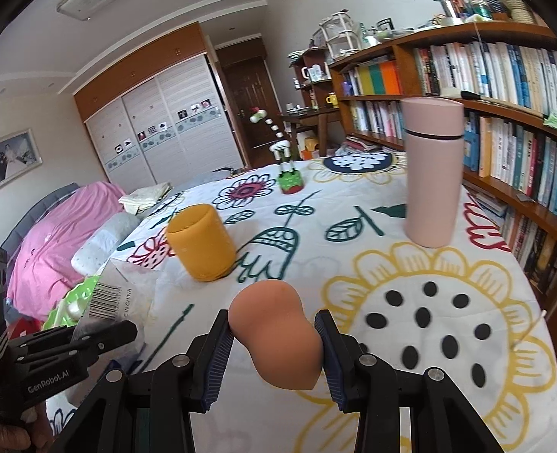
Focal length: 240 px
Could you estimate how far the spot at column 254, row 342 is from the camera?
0.093 m.
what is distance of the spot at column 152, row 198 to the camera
2.095 m.
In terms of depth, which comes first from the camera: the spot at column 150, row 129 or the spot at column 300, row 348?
The spot at column 300, row 348.
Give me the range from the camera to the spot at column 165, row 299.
0.279 m.
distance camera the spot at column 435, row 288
0.182 m.
